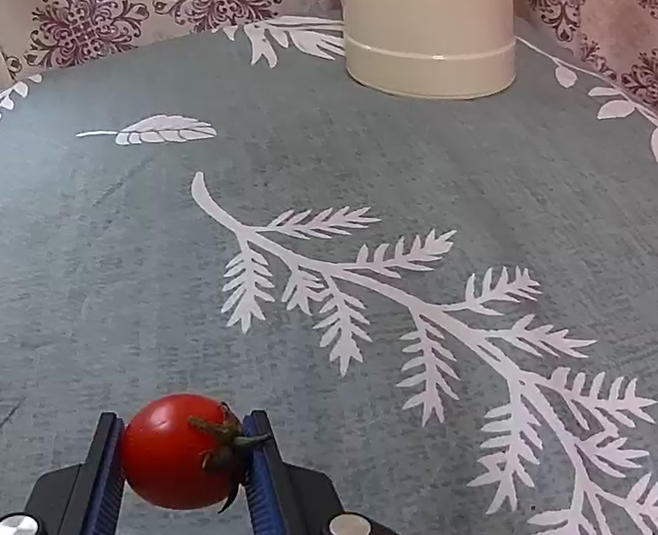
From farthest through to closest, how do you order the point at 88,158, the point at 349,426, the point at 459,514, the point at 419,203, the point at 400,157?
the point at 88,158
the point at 400,157
the point at 419,203
the point at 349,426
the point at 459,514

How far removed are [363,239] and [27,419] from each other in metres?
0.15

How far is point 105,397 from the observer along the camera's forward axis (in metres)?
0.17

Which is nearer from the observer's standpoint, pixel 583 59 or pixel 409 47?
pixel 409 47

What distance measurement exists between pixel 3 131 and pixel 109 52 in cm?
19.8

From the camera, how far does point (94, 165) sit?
292 mm

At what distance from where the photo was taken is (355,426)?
0.16m

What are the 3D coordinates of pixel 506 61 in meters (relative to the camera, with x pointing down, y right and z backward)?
(-0.136, 0.128, -0.329)

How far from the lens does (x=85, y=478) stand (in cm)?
8.3

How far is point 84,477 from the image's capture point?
8.3 centimetres

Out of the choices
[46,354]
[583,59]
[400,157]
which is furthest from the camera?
[583,59]

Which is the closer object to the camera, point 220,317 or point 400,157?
point 220,317

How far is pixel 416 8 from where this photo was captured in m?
0.30

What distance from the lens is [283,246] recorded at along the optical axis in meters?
0.22

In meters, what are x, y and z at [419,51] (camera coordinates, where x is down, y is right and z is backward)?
(-0.134, 0.063, -0.313)

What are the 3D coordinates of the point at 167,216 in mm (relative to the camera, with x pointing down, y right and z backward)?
(-25, -76, -244)

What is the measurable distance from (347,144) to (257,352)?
0.14 metres

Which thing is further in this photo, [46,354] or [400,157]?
[400,157]

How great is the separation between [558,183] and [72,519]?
0.808ft

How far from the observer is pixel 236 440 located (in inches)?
4.16

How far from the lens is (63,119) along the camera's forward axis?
1.175ft

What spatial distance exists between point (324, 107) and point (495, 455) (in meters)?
0.24

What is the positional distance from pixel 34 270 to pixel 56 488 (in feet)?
0.57
